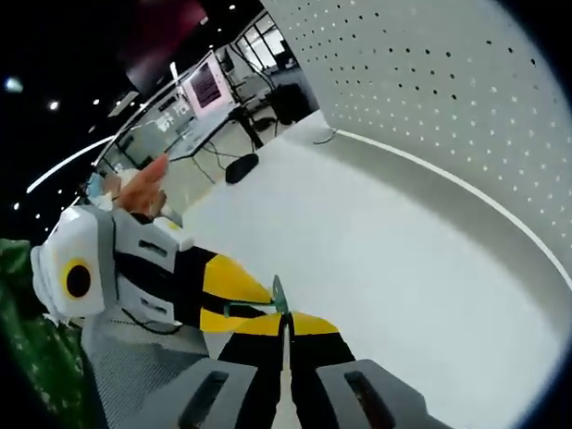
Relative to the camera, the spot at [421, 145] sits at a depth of 0.224 metres.
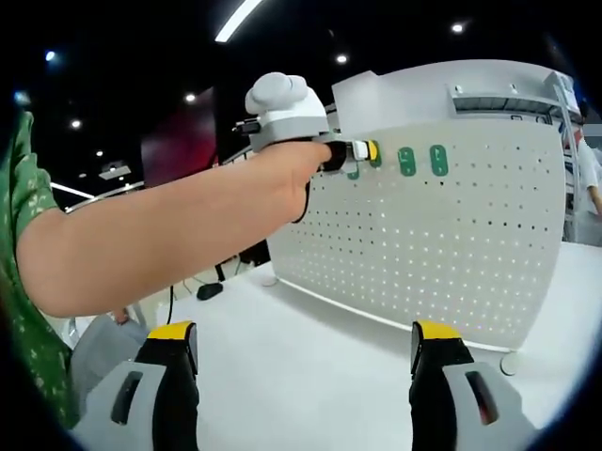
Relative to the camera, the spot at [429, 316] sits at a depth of 0.288 metres.
